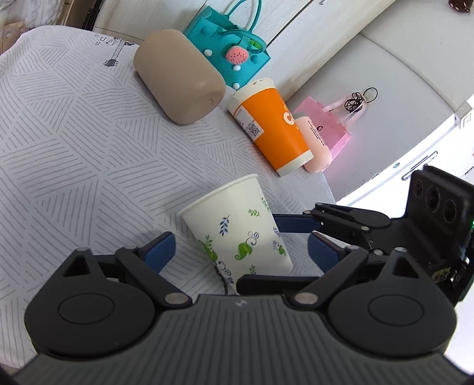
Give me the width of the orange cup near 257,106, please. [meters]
0.069 m.
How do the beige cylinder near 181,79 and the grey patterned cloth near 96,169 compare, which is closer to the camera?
The grey patterned cloth.
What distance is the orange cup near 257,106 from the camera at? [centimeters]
29.4 cm.
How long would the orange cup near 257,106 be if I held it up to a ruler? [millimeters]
137 mm.
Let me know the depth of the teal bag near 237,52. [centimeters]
63.0 cm.
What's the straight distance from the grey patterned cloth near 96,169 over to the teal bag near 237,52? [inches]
25.3 in.
